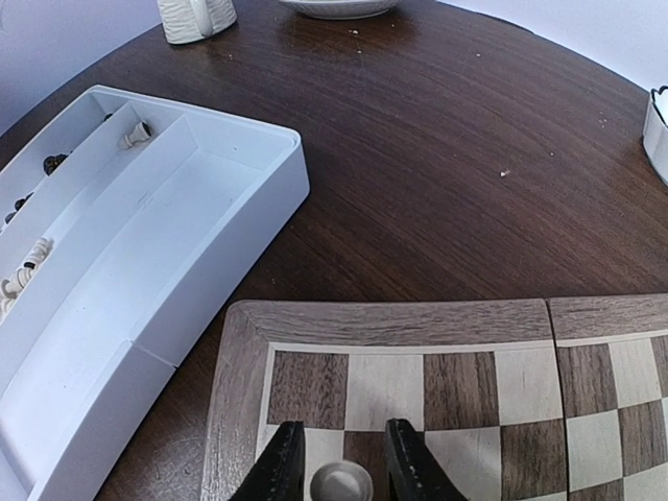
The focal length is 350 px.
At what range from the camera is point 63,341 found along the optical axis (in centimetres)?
16.6

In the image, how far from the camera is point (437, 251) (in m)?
0.187

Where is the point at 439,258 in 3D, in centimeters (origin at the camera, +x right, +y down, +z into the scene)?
(5.4, 0.6, 18.4)

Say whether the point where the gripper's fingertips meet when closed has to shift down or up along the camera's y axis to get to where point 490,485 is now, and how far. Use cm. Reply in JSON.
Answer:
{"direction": "down", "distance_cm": 3.2}

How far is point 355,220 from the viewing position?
20.2cm

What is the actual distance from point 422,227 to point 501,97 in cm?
16.4

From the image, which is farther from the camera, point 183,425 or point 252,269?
point 252,269

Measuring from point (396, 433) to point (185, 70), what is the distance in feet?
1.314

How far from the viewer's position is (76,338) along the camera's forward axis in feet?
0.546

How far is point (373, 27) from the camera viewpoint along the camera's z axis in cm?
35.5

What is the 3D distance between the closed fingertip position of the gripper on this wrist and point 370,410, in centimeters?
3.2

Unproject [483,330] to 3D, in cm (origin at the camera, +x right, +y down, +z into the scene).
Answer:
(6.0, 3.4, 13.5)

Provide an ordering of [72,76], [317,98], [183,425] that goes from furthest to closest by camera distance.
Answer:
1. [72,76]
2. [317,98]
3. [183,425]

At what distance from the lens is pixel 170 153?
225 millimetres

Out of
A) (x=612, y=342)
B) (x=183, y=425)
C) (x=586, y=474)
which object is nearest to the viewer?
(x=586, y=474)

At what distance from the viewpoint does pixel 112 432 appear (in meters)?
0.124

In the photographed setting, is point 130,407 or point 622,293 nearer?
point 130,407

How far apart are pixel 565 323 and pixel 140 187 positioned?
25.8 cm

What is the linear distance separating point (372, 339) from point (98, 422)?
4.93 inches

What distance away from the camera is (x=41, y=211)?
208 mm

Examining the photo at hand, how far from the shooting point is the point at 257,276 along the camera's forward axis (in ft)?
0.612

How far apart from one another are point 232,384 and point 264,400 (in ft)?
0.050

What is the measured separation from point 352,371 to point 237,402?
0.048 m

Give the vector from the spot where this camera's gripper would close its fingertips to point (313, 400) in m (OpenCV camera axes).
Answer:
(-0.011, 0.003, 0.034)

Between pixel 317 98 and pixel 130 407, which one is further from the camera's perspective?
pixel 317 98

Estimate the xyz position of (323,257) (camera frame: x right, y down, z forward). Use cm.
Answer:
(-0.9, 0.5, 19.0)

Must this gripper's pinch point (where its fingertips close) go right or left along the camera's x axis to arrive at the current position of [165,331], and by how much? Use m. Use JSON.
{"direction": "left", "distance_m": 0.079}
